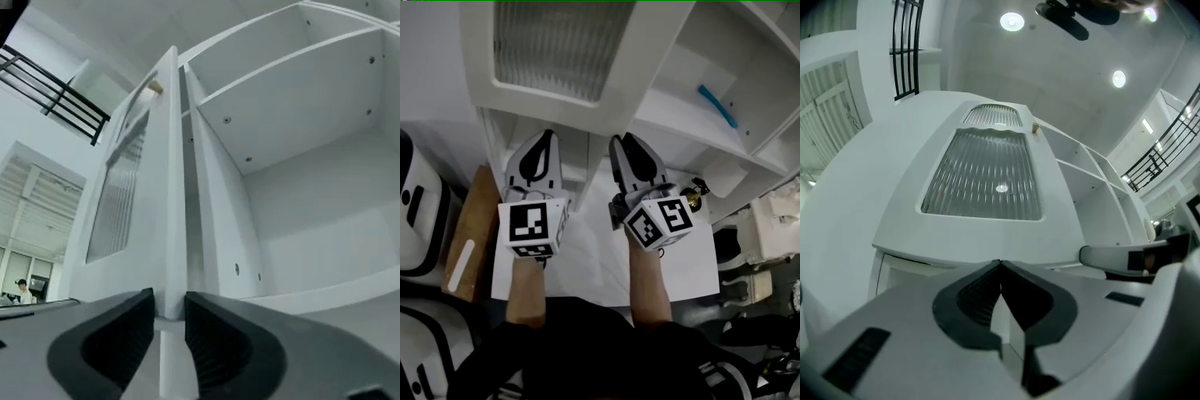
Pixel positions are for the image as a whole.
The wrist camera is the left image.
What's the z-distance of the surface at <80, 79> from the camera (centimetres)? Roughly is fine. 292 centimetres.
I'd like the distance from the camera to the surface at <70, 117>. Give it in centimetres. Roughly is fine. 186 centimetres.
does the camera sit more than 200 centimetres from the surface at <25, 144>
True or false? False.
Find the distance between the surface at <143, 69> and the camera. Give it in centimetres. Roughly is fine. 367 centimetres.
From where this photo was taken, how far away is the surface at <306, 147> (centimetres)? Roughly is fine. 39 centimetres.
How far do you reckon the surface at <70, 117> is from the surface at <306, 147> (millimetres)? 2703 millimetres.
